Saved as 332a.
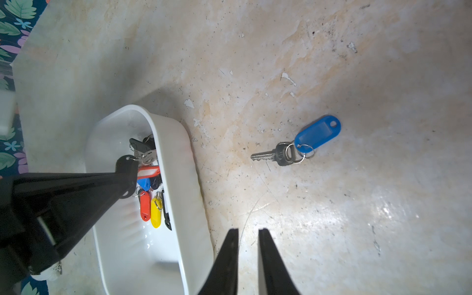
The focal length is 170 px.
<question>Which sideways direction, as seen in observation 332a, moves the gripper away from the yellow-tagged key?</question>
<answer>right</answer>
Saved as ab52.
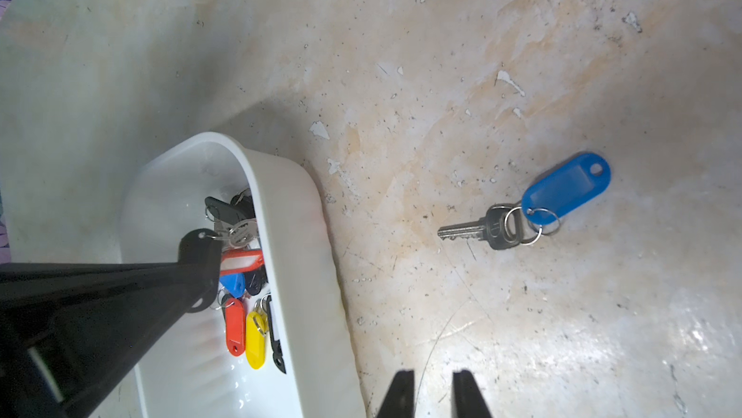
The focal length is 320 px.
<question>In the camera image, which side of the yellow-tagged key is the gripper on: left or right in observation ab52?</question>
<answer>right</answer>
